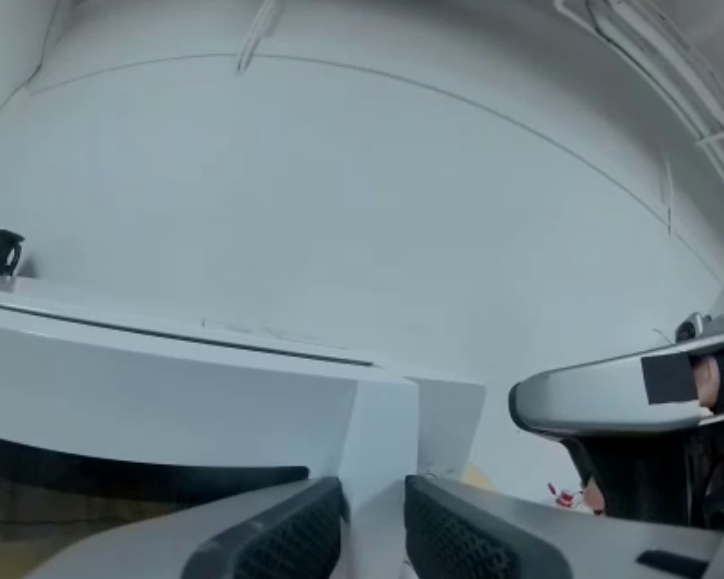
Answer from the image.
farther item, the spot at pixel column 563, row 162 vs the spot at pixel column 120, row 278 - the spot at pixel column 563, row 162
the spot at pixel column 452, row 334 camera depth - 104cm
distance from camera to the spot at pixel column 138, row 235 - 96cm
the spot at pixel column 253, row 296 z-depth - 98cm
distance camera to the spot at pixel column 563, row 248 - 116cm
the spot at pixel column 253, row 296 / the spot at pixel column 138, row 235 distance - 58cm
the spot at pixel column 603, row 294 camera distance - 117cm
